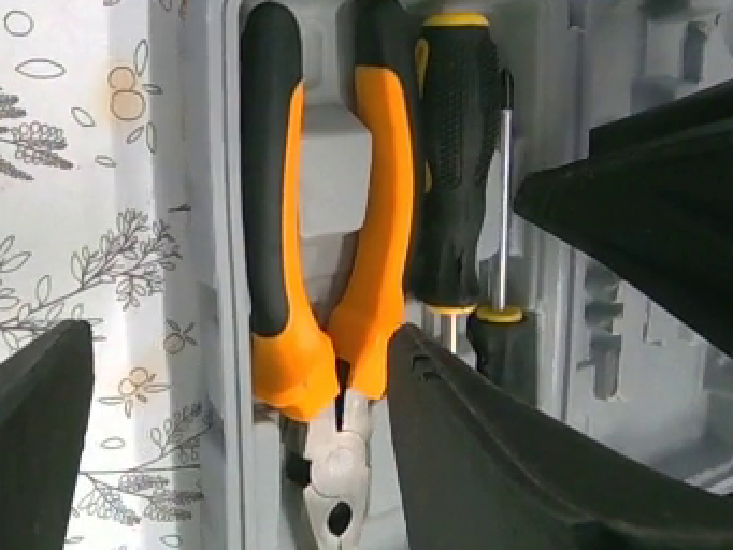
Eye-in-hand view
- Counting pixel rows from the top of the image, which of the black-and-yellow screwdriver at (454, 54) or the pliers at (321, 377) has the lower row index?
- the black-and-yellow screwdriver
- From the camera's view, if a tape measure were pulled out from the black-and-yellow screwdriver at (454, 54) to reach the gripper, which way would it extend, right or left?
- left
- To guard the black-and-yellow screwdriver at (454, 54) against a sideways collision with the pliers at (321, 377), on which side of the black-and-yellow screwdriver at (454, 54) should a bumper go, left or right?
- left
